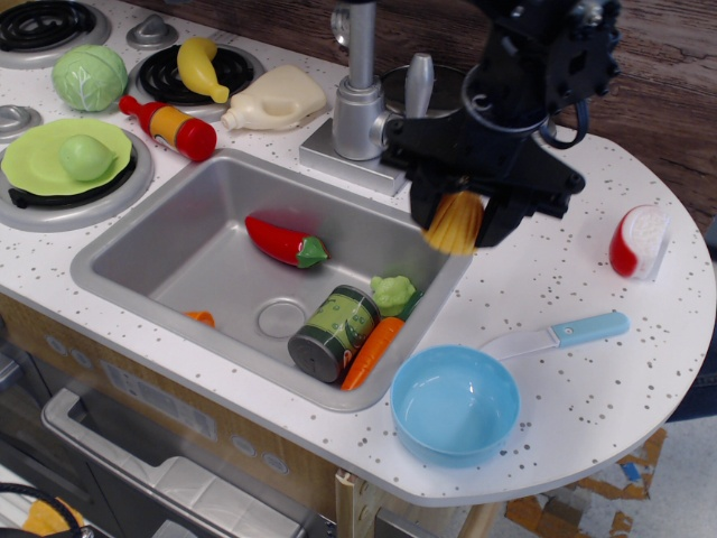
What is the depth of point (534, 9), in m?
0.23
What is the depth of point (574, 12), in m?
0.23
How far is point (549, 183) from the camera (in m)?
0.34
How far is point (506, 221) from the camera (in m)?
0.36
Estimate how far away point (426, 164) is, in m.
0.35
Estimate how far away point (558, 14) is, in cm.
23.6
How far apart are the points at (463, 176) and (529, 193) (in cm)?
3.5
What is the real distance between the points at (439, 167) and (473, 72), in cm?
6.4
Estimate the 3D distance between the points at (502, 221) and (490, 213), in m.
0.03
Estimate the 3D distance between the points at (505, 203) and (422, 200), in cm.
4.4
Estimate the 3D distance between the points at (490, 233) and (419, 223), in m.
0.04
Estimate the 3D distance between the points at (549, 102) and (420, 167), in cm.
8.9
